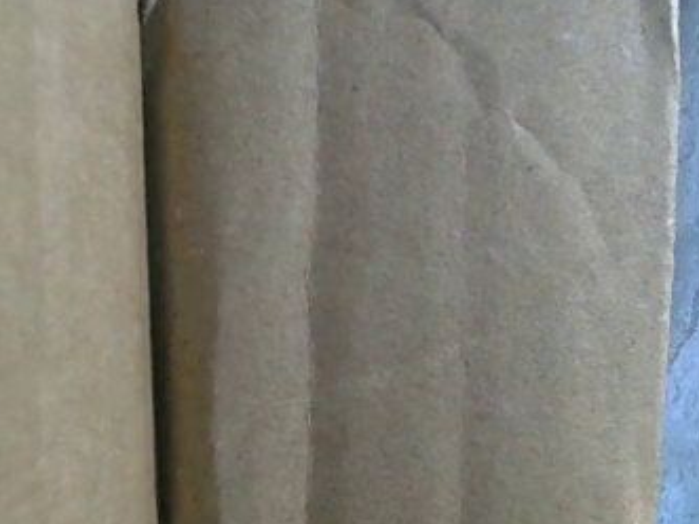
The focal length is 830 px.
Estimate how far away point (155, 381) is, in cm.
6.6
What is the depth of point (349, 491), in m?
0.066
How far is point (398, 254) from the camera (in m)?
0.066
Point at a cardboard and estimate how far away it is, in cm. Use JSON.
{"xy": [408, 30], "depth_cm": 6.6}
